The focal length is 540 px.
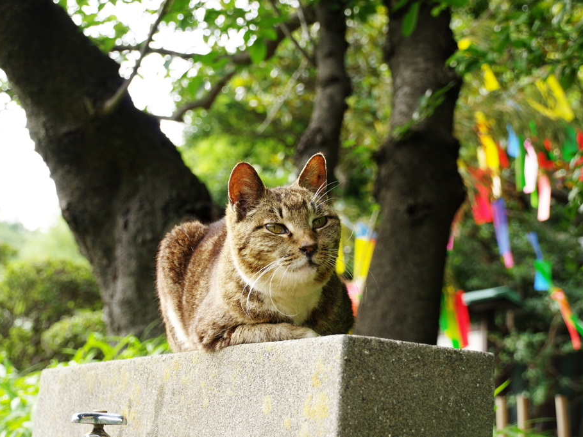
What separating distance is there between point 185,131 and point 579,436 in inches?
375

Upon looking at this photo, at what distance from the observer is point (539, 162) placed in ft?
20.1

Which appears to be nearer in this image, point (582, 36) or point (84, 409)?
point (84, 409)

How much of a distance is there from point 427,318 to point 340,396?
208cm

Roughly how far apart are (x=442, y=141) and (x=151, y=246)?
194cm

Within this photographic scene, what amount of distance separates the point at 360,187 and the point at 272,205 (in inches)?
317

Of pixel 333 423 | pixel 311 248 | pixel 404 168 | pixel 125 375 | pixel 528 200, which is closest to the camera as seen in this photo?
pixel 333 423

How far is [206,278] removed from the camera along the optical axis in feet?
6.92

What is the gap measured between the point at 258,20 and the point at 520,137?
333 cm

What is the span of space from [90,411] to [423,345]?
143 centimetres

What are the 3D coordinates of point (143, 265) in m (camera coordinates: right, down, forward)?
(-0.90, 0.29, 3.30)

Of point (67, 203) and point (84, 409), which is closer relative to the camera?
point (84, 409)

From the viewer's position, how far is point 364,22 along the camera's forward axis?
4.30m

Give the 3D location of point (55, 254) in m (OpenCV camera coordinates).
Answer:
(-10.66, 1.61, 24.64)

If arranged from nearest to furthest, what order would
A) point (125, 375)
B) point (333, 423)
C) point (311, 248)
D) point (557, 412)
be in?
point (333, 423)
point (311, 248)
point (125, 375)
point (557, 412)

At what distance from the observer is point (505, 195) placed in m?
8.75

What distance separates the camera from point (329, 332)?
73.9 inches

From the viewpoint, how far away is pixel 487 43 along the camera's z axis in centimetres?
453

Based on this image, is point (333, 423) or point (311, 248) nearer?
point (333, 423)

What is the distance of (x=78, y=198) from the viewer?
3.38 metres

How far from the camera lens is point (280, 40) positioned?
15.3 ft

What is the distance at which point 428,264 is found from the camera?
323 cm

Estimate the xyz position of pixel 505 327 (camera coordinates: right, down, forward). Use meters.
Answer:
(4.24, 2.16, 10.63)
